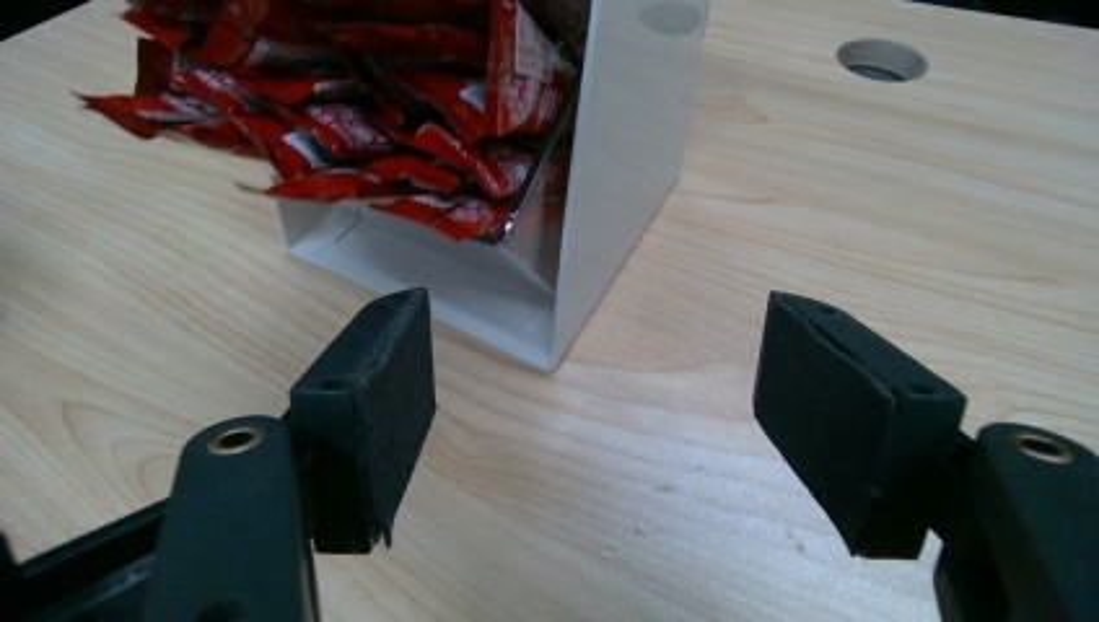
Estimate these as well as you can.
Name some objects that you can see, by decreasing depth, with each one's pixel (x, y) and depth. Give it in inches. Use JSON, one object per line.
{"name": "white box", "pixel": [527, 296], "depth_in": 9.0}
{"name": "red snack packet", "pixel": [154, 66], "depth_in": 6.5}
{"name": "red snack packet", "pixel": [174, 34], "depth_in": 6.1}
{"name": "red snack packet", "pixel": [224, 92], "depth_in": 5.9}
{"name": "red snack packet", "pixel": [291, 151], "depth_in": 5.7}
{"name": "red snack packet", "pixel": [221, 133], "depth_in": 5.6}
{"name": "red snack packet", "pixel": [416, 172], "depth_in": 5.6}
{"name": "red snack packet", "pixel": [146, 117], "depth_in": 5.6}
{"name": "red snack packet", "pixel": [346, 133], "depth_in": 5.5}
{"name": "red snack packet", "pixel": [501, 169], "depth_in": 5.5}
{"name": "red snack packet", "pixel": [294, 89], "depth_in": 5.4}
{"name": "red snack packet", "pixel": [460, 99], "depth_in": 5.3}
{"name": "red snack packet", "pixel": [460, 218], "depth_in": 5.3}
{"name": "red snack packet", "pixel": [327, 185], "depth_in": 5.2}
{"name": "red snack packet", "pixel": [244, 32], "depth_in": 5.0}
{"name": "red snack packet", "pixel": [390, 42], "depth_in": 4.9}
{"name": "red snack packet", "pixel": [527, 79], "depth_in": 4.7}

